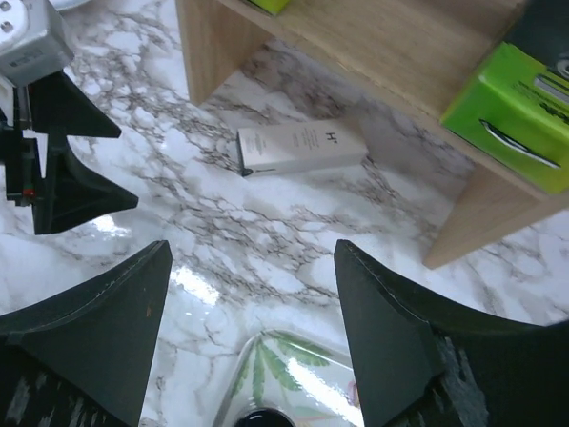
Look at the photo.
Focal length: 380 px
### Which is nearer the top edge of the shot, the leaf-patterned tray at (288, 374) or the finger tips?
the finger tips

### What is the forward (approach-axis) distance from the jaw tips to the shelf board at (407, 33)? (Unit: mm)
244mm

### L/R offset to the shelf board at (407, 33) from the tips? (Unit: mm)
right by 133mm

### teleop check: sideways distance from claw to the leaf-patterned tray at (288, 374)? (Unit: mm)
right by 30mm

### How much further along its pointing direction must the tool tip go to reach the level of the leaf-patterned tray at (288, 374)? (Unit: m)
0.04m

